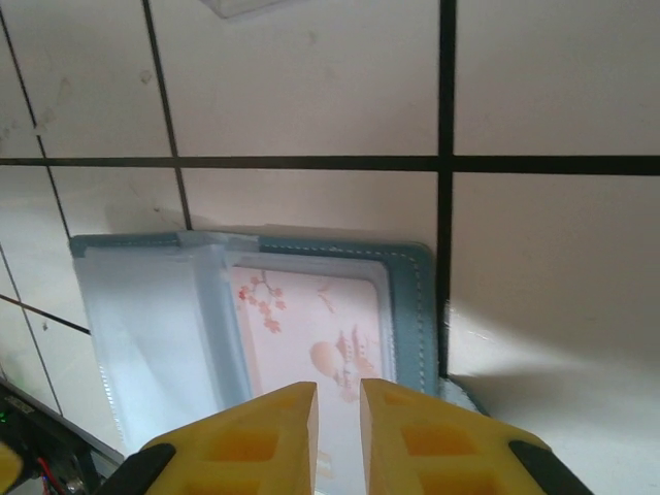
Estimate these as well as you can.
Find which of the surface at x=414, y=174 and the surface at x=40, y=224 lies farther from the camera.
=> the surface at x=40, y=224
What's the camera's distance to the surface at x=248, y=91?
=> 4.8 inches
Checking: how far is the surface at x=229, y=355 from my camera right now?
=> 6.1 inches
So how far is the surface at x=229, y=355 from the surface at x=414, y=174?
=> 3.9 inches
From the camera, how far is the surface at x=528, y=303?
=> 3.9 inches
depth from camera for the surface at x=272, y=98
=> 4.7 inches
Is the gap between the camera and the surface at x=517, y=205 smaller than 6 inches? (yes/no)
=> yes
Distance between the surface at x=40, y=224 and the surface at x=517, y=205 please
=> 9.7 inches
